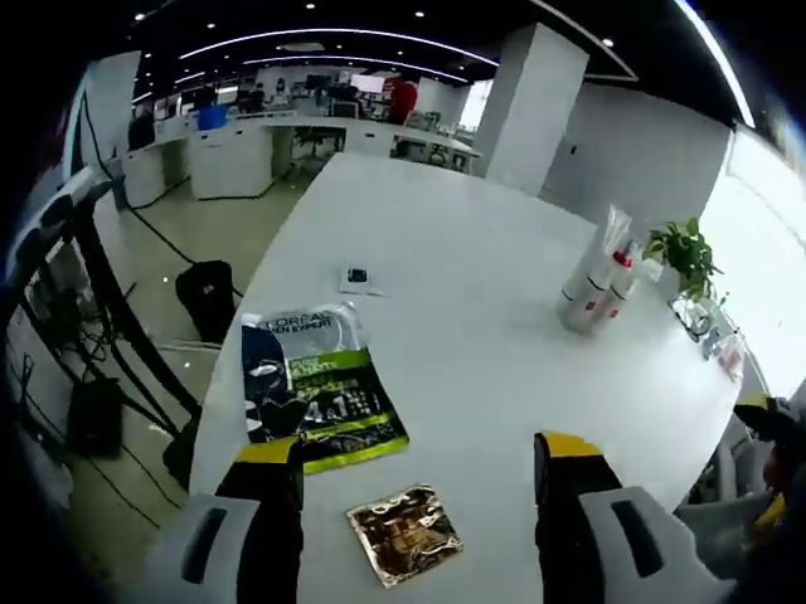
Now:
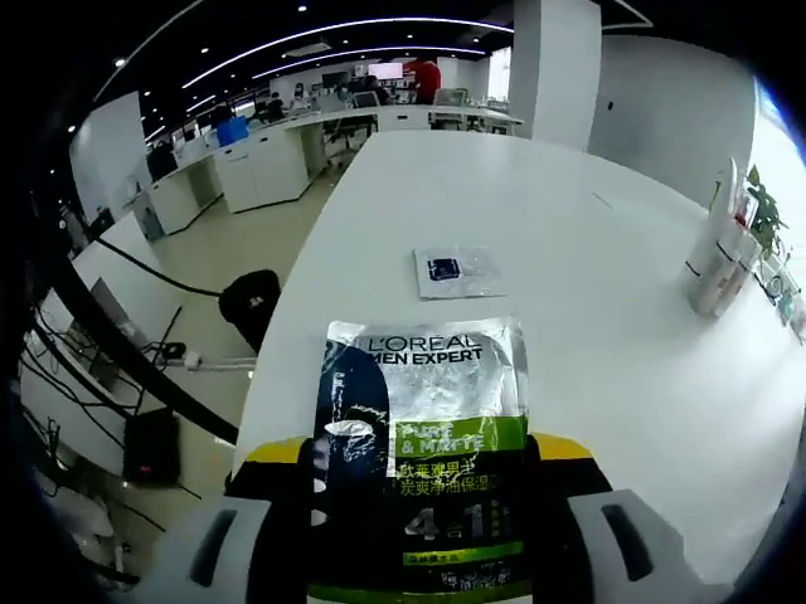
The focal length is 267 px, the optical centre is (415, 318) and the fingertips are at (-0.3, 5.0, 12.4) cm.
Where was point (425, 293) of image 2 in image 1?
[342, 289]
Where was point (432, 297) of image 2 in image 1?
[346, 291]
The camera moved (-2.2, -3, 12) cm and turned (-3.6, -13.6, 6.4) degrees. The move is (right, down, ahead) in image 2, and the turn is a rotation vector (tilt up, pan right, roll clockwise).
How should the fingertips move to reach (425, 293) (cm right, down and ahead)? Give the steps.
Same point in image 1: (342, 289)
Lens distortion: too large to triangulate
Depth: about 18.2 cm
Right of the camera = (x - centre x) * depth / focal length = (425 - 415) * 18.2 / 267 = 0.7 cm
Down from the camera = (y - centre y) * depth / focal length = (293 - 318) * 18.2 / 267 = -1.7 cm
From the fingertips = (right, down, depth) - fingertips = (0.7, -1.7, 18.2) - (-0.3, 5.0, 12.4) = (1.0, -6.7, 5.8) cm
Would the fingertips close on that exact spot? no
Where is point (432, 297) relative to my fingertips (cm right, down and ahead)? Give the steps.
Same point in image 1: (346, 291)
Lens distortion: too large to triangulate
Depth: about 18.0 cm
Right of the camera = (x - centre x) * depth / focal length = (432 - 415) * 18.0 / 267 = 1.1 cm
Down from the camera = (y - centre y) * depth / focal length = (297 - 318) * 18.0 / 267 = -1.4 cm
From the fingertips = (right, down, depth) - fingertips = (1.1, -1.4, 18.0) - (-0.3, 5.0, 12.4) = (1.4, -6.4, 5.6) cm
Would the fingertips close on that exact spot? no
